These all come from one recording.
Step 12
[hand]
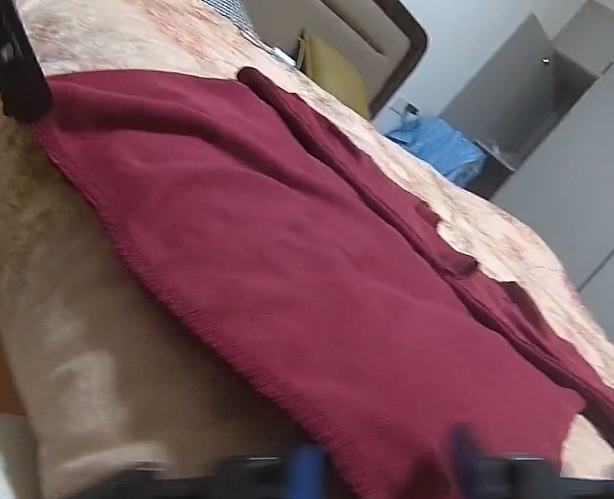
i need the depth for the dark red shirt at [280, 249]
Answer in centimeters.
It's about 23 centimetres away.

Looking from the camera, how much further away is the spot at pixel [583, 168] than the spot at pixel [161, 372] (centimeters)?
About 267 centimetres further away.

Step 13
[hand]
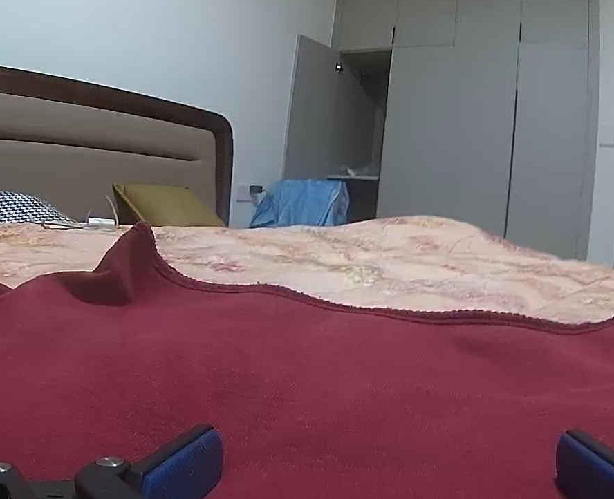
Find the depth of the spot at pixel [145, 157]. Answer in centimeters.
Roughly 205 centimetres from the viewpoint.

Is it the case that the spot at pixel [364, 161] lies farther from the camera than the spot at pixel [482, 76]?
Yes.

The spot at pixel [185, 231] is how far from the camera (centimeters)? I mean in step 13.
Maybe 120 centimetres.

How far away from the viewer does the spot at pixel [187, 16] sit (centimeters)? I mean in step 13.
The camera is 241 centimetres from the spot at pixel [187, 16].

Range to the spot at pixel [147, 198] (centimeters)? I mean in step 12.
About 22 centimetres from the camera.

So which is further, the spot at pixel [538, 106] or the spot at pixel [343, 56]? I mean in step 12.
The spot at pixel [538, 106] is farther.

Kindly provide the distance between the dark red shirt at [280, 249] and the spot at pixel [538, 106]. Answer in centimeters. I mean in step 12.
~384 centimetres

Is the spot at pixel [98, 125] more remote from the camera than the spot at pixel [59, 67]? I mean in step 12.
No.

